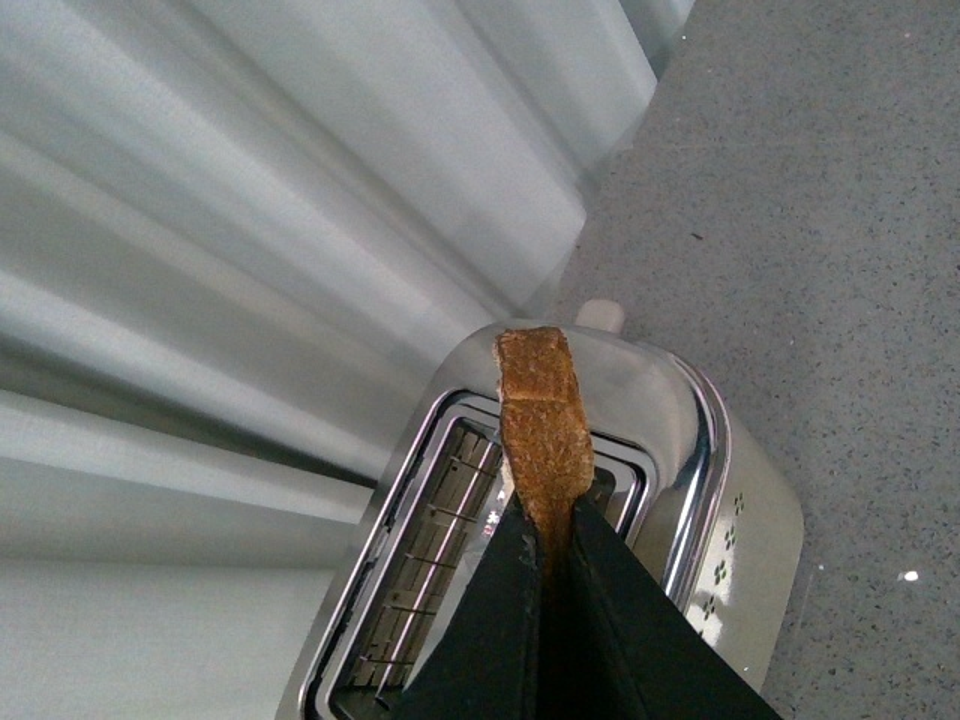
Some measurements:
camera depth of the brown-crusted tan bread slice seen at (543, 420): 97 mm
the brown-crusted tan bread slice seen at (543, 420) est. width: 14 mm
